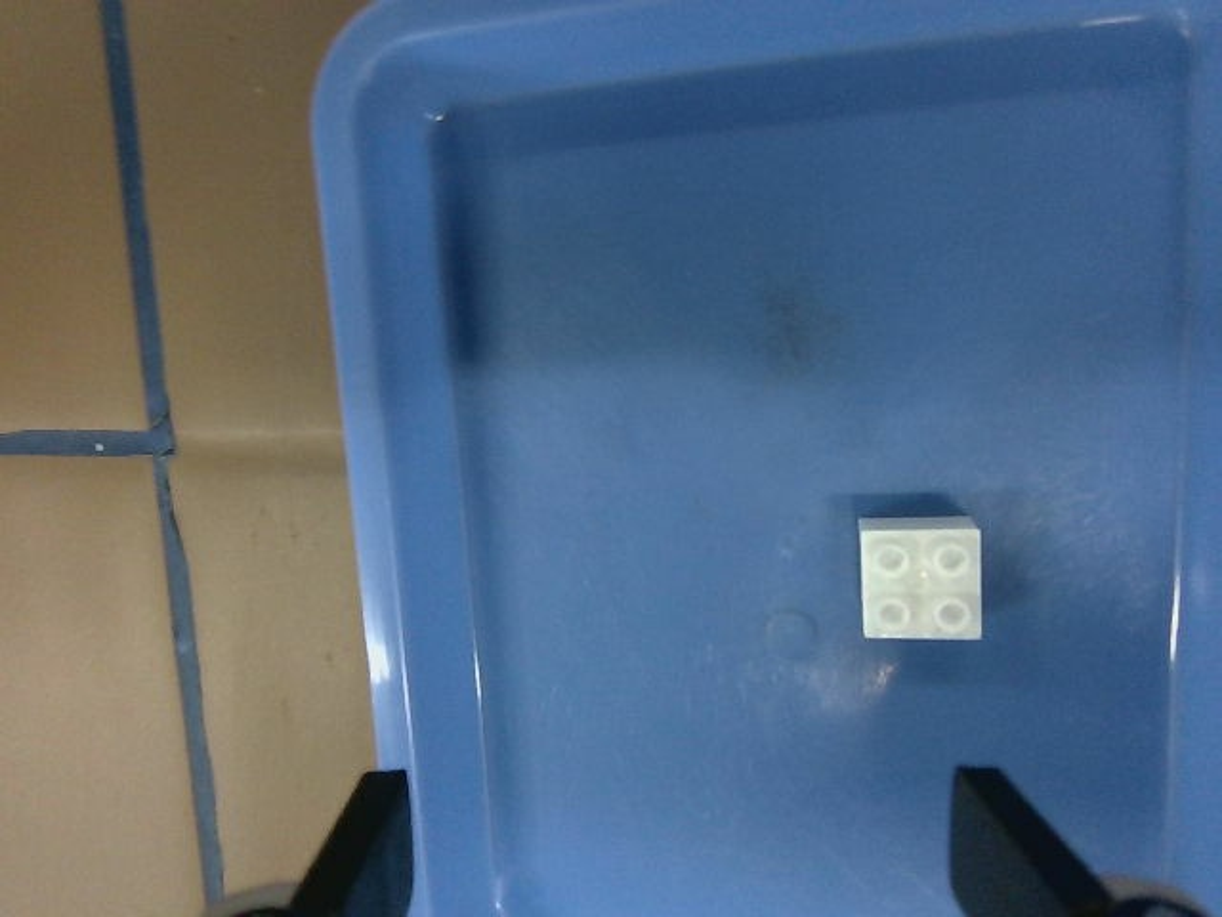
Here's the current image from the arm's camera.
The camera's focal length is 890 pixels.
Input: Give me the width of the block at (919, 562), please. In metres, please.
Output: 0.032 meters
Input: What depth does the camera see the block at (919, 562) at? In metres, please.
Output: 0.249 meters
